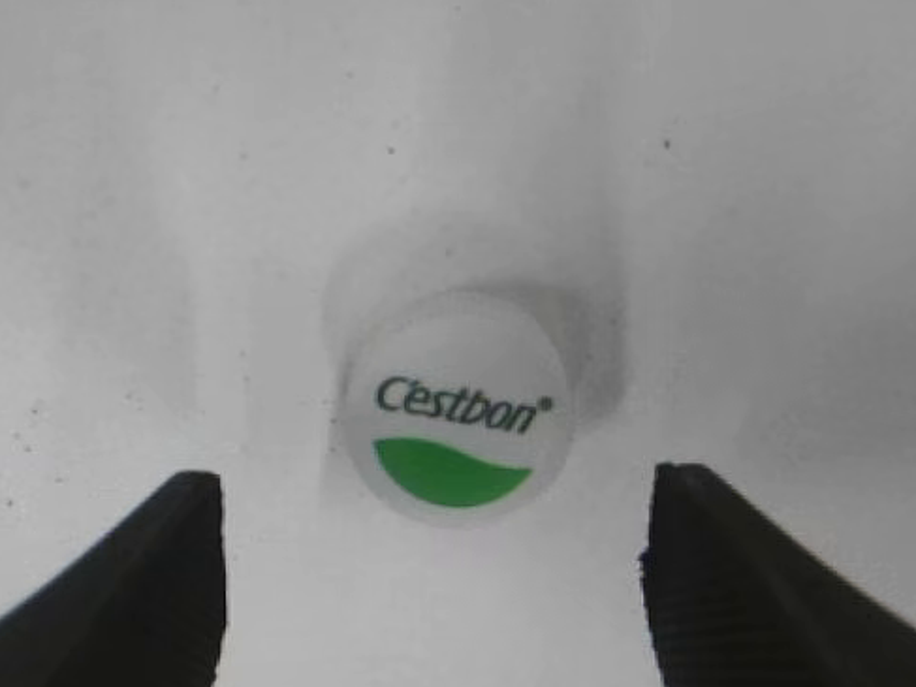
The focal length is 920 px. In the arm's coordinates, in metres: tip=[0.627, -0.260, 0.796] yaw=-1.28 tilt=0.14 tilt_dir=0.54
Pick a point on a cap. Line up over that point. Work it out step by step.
Cap: pixel (448, 403)
Going straight down, the gripper lands at: (441, 539)
Offset right in the image ≈ 0.001 m
Offset up in the image ≈ 0.020 m
Image right, in the arm's axes = (cos(yaw), sin(yaw)) = (cos(-1.28), sin(-1.28)) = (0.287, -0.958)
Image up, in the arm's axes = (-sin(yaw), cos(yaw)) = (0.958, 0.287)
Move = offset right · image right + offset up · image up = 0.001 · (0.287, -0.958) + 0.020 · (0.958, 0.287) = (0.019, 0.005) m
New position = tip + move = (0.627, -0.260) + (0.019, 0.005) = (0.646, -0.255) m
Distance to move = √(0.019² + 0.005²) = 0.01965 m
Already lined up (within 0.02 m)? 0.01965 < 0.02, so yes
